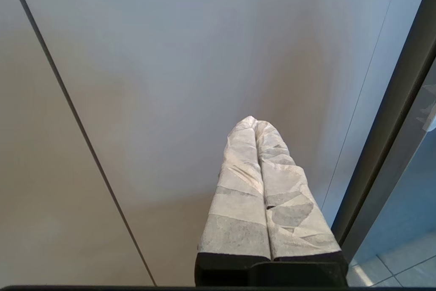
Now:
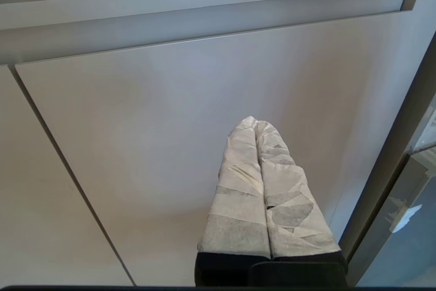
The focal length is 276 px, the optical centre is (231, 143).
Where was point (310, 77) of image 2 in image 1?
out of view
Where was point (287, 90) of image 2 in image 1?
out of view
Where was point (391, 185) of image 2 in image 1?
[425, 73]
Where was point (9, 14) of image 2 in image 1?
out of view
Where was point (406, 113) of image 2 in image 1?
out of view
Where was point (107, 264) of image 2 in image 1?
[67, 141]
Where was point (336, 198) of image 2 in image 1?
[359, 89]
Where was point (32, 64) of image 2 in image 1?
out of view
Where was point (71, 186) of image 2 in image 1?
out of view
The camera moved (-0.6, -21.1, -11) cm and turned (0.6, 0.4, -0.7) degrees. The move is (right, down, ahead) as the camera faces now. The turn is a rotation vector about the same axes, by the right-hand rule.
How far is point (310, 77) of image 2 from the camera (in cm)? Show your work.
Same point in image 1: out of view, so can't triangulate
Depth ≈ 34.1 cm
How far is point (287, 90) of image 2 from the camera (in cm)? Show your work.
Same point in image 1: out of view, so can't triangulate
Depth ≈ 34.4 cm
